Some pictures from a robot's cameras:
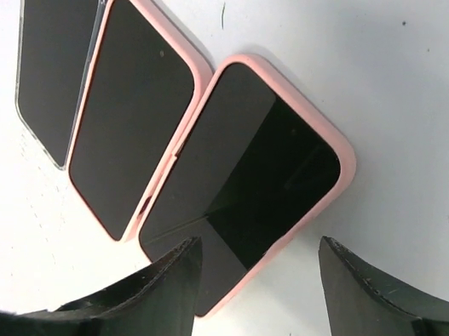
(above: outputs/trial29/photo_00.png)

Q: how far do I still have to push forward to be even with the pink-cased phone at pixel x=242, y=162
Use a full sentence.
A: The axial distance from the jaws to the pink-cased phone at pixel x=242, y=162 is 3.2 centimeters.
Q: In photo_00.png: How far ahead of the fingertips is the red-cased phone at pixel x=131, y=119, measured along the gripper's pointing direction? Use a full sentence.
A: The fingertips would draw even with the red-cased phone at pixel x=131, y=119 after a forward move of 7.5 centimeters.
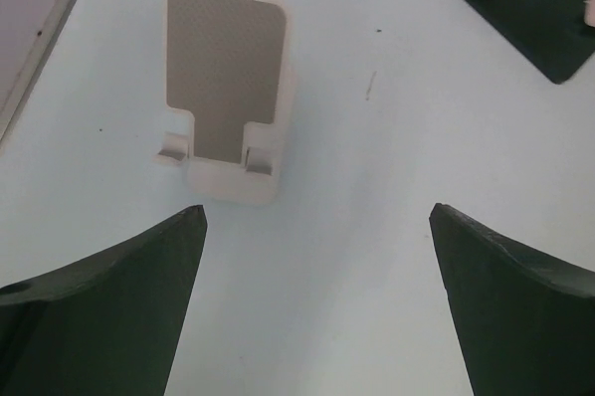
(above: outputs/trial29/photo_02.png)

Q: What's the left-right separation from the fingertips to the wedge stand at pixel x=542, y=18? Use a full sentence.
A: The side offset from the fingertips to the wedge stand at pixel x=542, y=18 works out to 18.5 centimeters right.
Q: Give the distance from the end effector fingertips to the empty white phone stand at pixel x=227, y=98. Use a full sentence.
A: The distance separating the empty white phone stand at pixel x=227, y=98 from the fingertips is 9.2 centimeters.
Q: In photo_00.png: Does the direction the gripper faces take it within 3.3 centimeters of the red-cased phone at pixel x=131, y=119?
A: no
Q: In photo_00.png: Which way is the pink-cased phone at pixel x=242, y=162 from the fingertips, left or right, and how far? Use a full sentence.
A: The lateral offset of the pink-cased phone at pixel x=242, y=162 from the gripper fingertips is 0.8 centimeters left.
